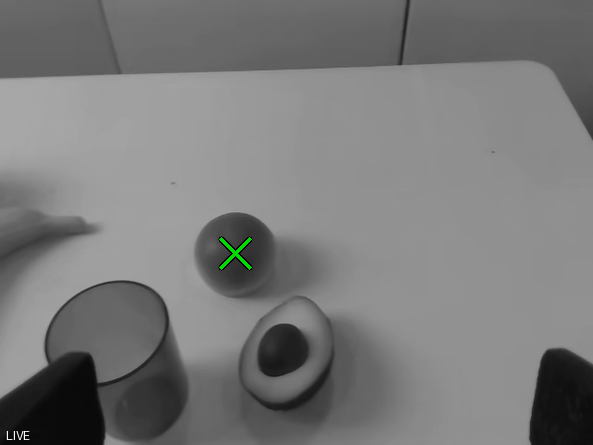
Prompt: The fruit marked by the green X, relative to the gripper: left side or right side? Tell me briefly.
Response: Confirmed: left.

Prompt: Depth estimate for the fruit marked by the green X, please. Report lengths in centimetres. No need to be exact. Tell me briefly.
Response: Around 42 cm.

